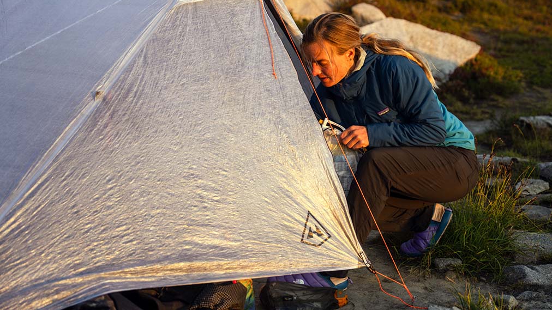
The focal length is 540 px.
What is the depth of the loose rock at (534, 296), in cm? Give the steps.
Endpoints: (515, 297), (549, 297)
Physical span ≈ 20.9 cm
Span in the image = 549 - 515 = 34 px
Depth = focal length · physical span / span in the image = 540 · 20.9 / 34 = 331.9 cm
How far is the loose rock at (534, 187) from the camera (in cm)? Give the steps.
Endpoints: (514, 188), (549, 185)
Physical span ≈ 32.7 cm
Span in the image = √((549 - 514)² + (188 - 185)²) = 35 px
Depth = focal length · physical span / span in the image = 540 · 32.7 / 35 = 504.5 cm
